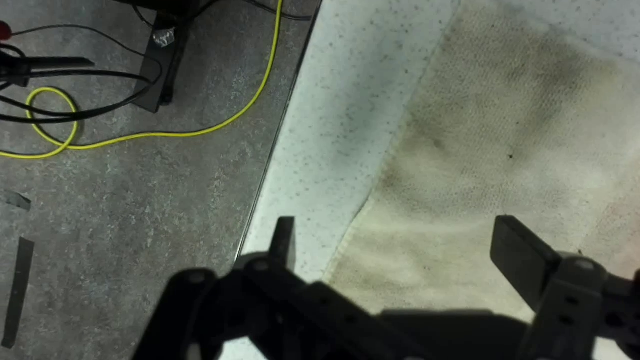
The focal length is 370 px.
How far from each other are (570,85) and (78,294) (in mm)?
1379

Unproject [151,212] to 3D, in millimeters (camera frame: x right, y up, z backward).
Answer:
(-492, -92, -1064)

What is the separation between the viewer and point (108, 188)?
1.045 m

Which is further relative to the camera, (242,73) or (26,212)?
(26,212)

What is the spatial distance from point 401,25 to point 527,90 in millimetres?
74

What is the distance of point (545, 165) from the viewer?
201 millimetres

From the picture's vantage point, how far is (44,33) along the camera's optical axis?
92.2 cm

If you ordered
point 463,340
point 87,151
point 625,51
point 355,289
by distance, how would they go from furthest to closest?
1. point 87,151
2. point 355,289
3. point 625,51
4. point 463,340

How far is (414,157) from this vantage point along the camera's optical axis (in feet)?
0.663

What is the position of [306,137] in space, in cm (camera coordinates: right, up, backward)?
(-0.8, 2.3, -19.9)

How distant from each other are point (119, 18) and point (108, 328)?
0.951 meters

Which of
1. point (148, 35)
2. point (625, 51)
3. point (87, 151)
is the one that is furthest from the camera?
point (87, 151)

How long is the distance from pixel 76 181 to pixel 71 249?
224mm

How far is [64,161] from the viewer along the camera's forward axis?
1024mm

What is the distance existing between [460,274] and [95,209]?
3.683ft

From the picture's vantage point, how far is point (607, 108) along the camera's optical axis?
0.192 meters

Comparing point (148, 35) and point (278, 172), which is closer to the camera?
point (278, 172)

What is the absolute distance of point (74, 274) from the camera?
3.722 ft

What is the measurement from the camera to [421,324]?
92 mm

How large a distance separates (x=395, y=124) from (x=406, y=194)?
0.041 metres

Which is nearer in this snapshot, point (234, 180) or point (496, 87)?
point (496, 87)

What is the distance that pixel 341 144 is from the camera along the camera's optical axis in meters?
0.201

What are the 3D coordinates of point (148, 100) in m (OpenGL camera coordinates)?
(-0.445, 0.207, -0.945)
